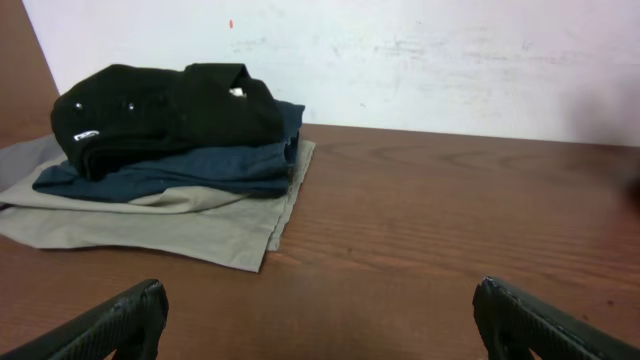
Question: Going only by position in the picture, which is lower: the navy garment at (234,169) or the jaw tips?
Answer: the jaw tips

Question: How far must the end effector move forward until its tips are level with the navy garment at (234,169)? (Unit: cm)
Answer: 24.5 centimeters

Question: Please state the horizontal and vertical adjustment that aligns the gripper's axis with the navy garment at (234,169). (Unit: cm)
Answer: left by 9.4 centimeters, down by 7.0 centimeters

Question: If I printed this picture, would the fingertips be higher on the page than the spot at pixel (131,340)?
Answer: yes

